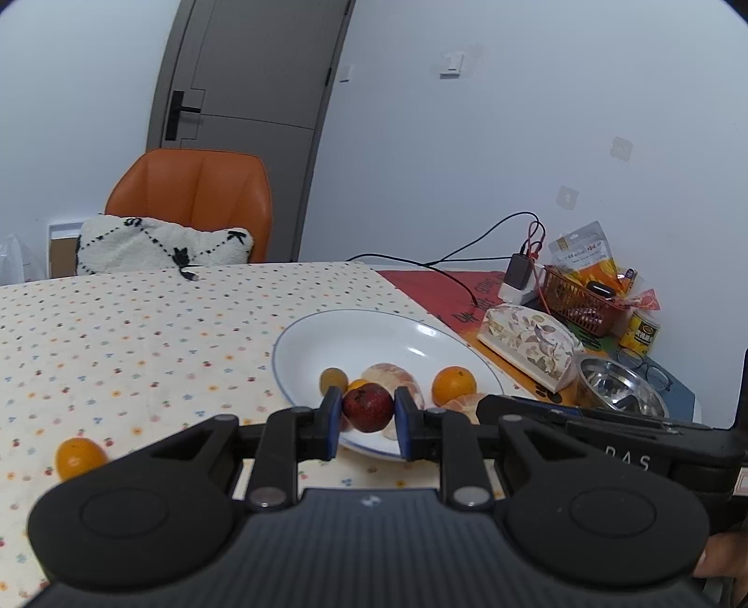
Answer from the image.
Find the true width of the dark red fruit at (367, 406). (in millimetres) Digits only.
20
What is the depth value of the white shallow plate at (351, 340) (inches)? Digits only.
13.9
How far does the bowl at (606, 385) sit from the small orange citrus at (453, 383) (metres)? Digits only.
0.251
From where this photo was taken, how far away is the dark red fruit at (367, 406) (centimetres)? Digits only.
13.7
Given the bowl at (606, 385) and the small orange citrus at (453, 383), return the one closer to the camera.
small orange citrus
